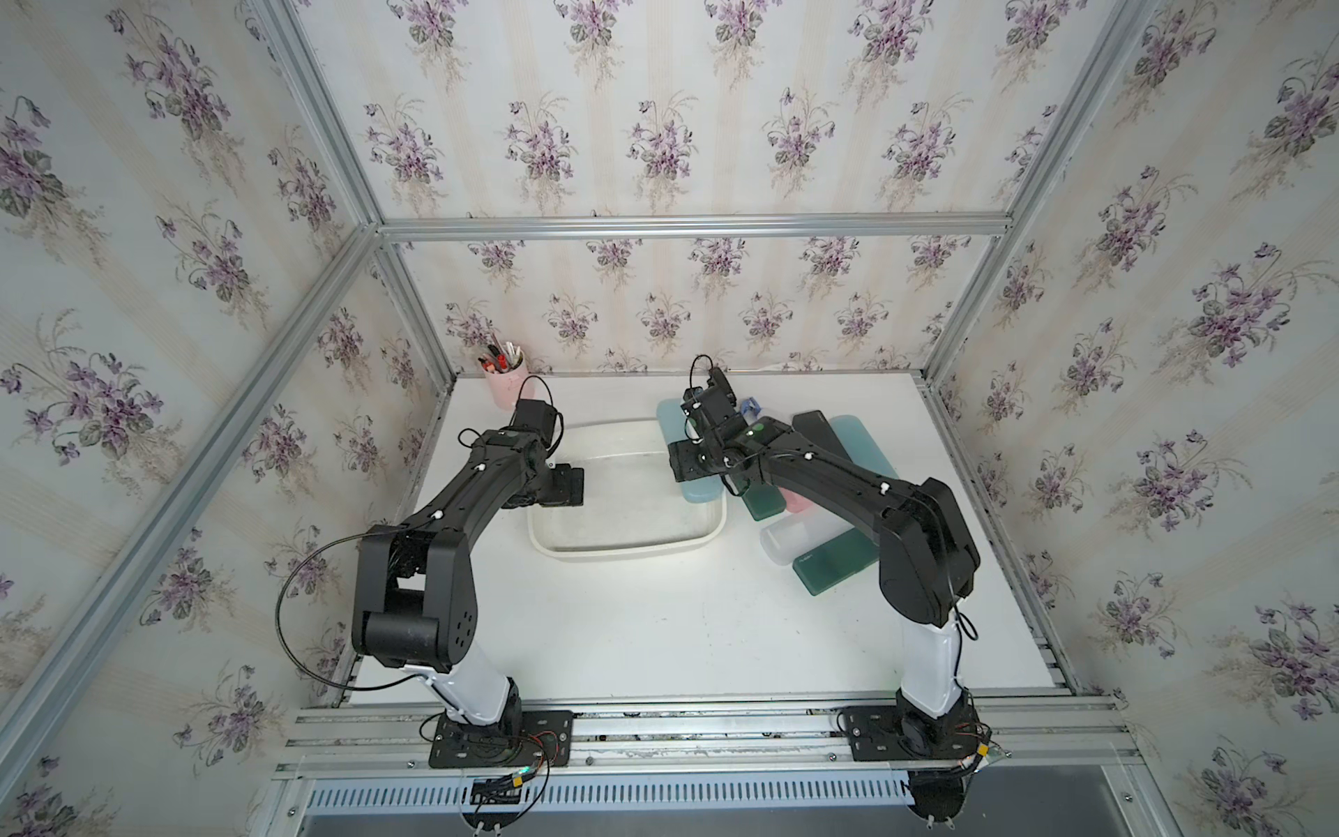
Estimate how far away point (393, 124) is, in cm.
83.7
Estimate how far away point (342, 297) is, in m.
0.829
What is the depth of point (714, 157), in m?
0.906
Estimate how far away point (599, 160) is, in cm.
90.1
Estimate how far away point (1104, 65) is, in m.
0.763
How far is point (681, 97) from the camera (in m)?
0.835
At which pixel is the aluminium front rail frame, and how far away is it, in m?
(776, 754), 0.739 m
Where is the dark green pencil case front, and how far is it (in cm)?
(821, 568), 90.9 cm
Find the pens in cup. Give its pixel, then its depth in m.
(494, 360), 1.096 m
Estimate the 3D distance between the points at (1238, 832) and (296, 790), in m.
1.211
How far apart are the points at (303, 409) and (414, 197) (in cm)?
43.0
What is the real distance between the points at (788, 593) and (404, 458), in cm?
83.1
